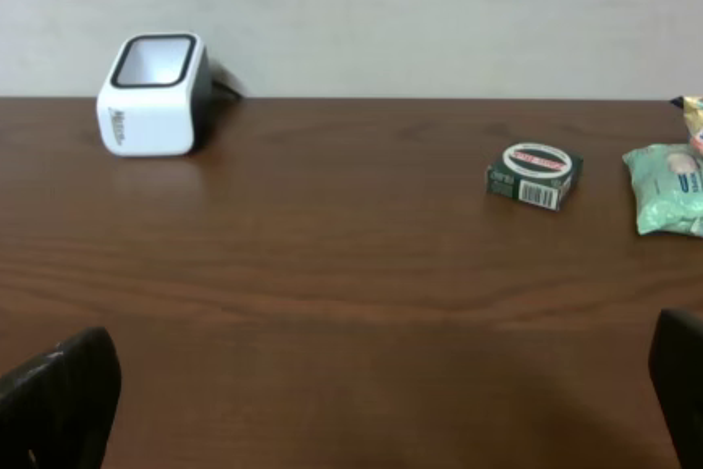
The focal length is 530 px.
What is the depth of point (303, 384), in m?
0.288
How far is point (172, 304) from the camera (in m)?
0.343
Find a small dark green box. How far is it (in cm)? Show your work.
Pixel: (535, 172)
Endpoints: (492, 162), (573, 184)
Span in the image = √((573 − 492)² + (184 − 162)²) = 84 px
Physical span ≈ 6.7 cm
Distance = focal length × physical span / span in the image = 530 × 6.7 / 84 = 42.3 cm
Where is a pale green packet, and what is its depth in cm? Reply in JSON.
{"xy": [684, 204], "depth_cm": 37.7}
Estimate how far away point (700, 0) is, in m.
0.550
